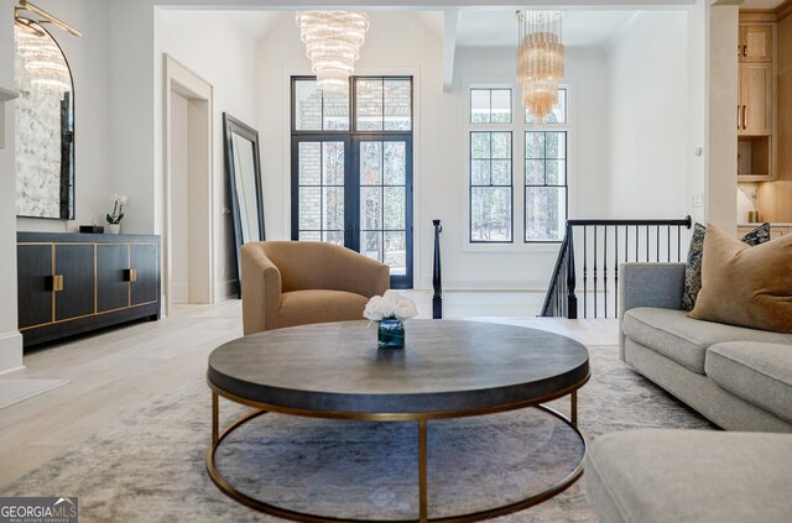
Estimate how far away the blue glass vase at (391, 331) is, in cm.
186.6
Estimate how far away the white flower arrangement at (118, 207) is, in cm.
494.1
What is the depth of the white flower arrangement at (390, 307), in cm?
183.3
